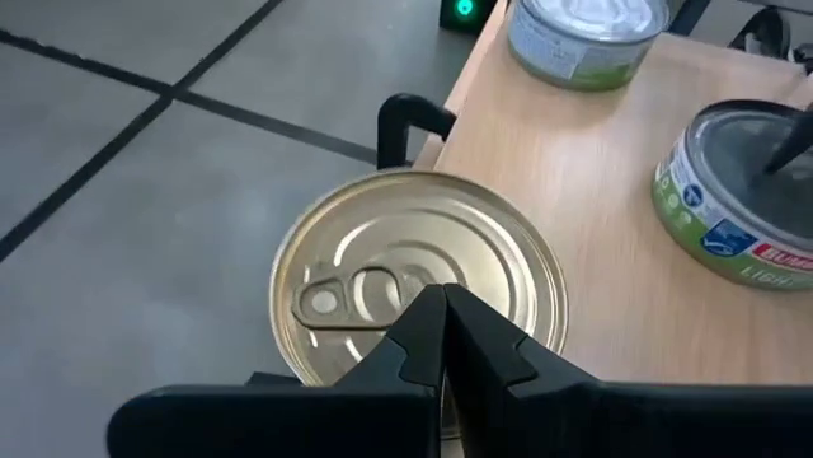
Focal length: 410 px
1. To bring the silver-lidded tin seen at (579, 40) to the gold-lidded tin seen at (410, 229), should the robot move it toward the left or the right side of the image?
left
2. To head to the gold-lidded tin seen at (410, 229), should the silver-lidded tin seen at (579, 40) move down or up in the image?
down
